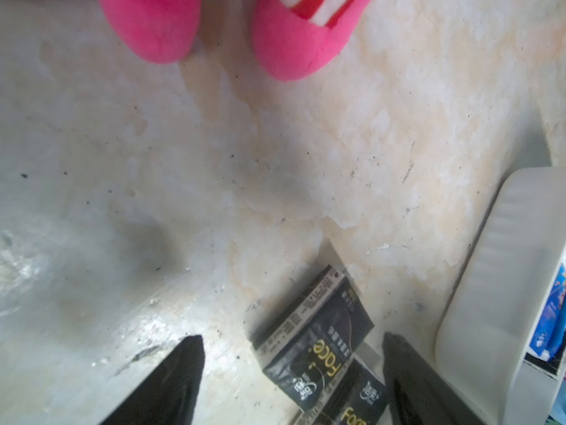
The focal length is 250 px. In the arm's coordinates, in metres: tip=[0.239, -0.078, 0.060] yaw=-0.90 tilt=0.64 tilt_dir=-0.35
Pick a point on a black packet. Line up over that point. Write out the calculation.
Black packet: at (305, 348)
Spot straight below the gripper: (249, 291)
Error right in the picture ≈ 0.021 m
Error up in the picture ≈ -0.025 m
Picture right, in the arm's axes = (cos(yaw), sin(yaw)) = (cos(-0.90), sin(-0.90)) = (0.622, -0.783)
Picture up, in the arm's axes = (-sin(yaw), cos(yaw)) = (0.783, 0.622)
Move = error right * picture right + error up * picture up = 0.021 * (0.622, -0.783) + (-0.025) * (0.783, 0.622) = (-0.007, -0.032) m
Goal = tip + move = (0.239, -0.078) + (-0.007, -0.032) = (0.232, -0.110) m
Distance to move = sqrt((-0.007)^2 + (-0.032)^2) = 0.033 m
Lined up already (within 0.02 m)? 0.033 >= 0.02, so no
